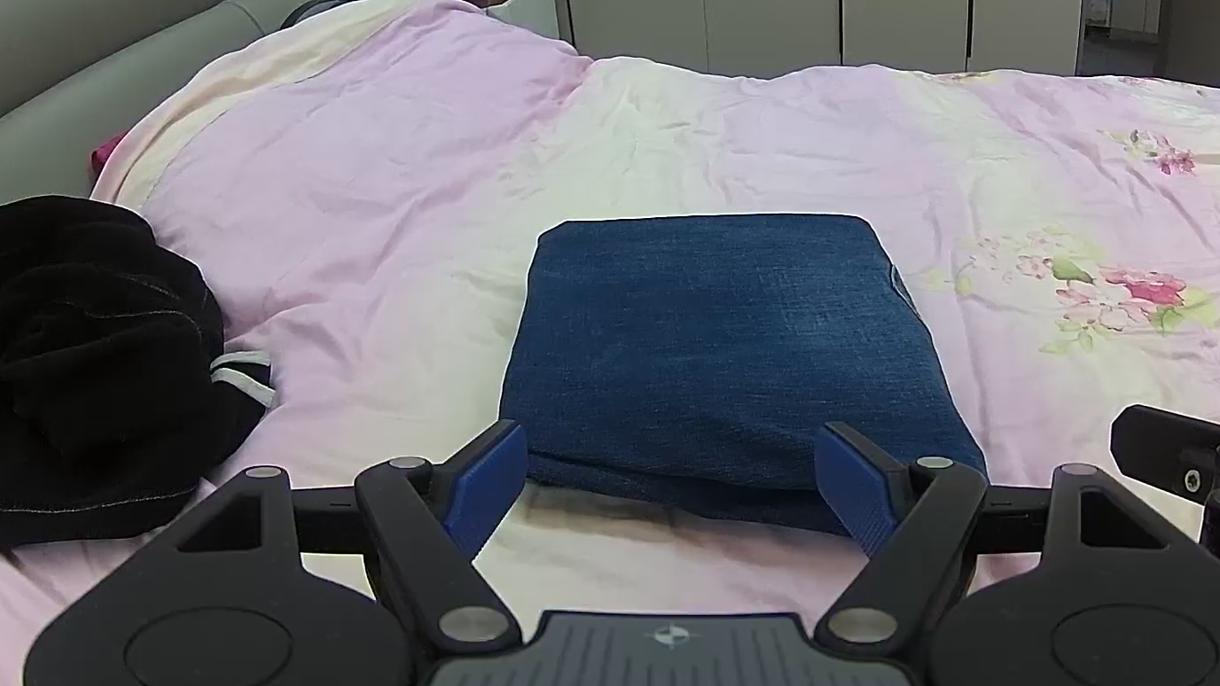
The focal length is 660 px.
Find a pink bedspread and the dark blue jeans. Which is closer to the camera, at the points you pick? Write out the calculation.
Pink bedspread: at (1098, 245), depth ≈ 52.6 cm
Dark blue jeans: at (684, 356), depth ≈ 39.9 cm
Compare the depths: 39.9 < 52.6
Closer to the camera: dark blue jeans
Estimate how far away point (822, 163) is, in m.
0.700
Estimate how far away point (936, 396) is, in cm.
36.0
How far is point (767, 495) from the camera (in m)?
0.330
